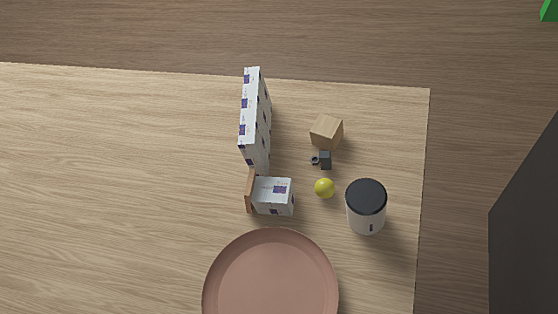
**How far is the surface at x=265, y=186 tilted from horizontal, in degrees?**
0°

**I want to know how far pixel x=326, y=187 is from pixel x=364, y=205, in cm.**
12.2 centimeters

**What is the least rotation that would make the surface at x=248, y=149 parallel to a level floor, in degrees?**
90°

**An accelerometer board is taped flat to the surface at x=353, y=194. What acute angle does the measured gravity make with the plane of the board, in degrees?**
90°

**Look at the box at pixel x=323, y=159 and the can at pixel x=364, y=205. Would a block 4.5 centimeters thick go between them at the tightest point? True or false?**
true

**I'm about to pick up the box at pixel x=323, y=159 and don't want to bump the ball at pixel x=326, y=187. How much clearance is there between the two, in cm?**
3.3 centimeters

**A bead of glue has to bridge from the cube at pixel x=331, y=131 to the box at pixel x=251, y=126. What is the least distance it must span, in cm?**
9.8 centimeters

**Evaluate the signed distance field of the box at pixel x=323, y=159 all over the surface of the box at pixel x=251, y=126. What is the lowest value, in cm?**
11.7 centimeters

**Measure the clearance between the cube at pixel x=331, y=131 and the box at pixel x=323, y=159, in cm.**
2.7 centimeters

